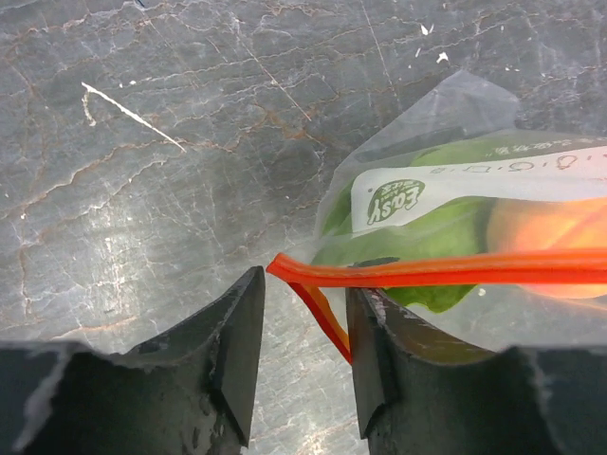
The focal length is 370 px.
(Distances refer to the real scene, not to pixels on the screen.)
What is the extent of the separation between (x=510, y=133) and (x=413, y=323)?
29.1cm

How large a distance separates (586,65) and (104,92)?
1.315ft

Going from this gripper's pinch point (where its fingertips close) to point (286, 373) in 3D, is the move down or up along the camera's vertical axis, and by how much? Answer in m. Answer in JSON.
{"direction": "down", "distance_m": 0.092}

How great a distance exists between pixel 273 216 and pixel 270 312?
0.071 metres

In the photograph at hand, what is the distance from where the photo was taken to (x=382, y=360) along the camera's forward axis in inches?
3.01

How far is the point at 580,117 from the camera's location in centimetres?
34.1

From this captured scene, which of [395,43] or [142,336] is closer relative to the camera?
[142,336]

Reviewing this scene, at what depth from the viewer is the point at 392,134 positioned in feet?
0.933

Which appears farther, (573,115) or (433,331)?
(573,115)

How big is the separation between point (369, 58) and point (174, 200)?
173 millimetres

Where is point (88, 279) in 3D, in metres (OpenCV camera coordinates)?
(-0.140, 0.033, 0.233)

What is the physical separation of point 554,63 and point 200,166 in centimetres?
31.7

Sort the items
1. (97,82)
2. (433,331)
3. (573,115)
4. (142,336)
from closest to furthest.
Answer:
(433,331)
(97,82)
(142,336)
(573,115)

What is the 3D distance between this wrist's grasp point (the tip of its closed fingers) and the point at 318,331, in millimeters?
149

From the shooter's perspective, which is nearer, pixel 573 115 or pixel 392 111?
pixel 392 111

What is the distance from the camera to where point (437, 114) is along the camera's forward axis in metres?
0.294

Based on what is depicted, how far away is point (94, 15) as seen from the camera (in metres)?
0.217

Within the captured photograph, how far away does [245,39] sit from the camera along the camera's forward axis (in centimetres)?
24.4

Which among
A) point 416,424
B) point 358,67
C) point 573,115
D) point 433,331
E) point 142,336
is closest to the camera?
point 416,424

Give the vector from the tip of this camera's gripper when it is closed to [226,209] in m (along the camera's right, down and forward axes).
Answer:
(-0.055, -0.031, 0.104)

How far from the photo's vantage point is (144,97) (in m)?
0.230

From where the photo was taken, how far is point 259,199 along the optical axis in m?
0.260

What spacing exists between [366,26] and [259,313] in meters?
0.231

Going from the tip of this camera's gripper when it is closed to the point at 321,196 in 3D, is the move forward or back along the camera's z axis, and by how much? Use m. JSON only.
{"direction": "forward", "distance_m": 0.124}

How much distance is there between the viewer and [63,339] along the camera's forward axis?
0.233 meters

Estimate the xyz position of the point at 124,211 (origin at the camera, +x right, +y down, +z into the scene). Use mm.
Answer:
(-118, -10, 235)

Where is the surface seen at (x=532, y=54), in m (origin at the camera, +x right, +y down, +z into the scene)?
(0.193, -0.149, 0.316)
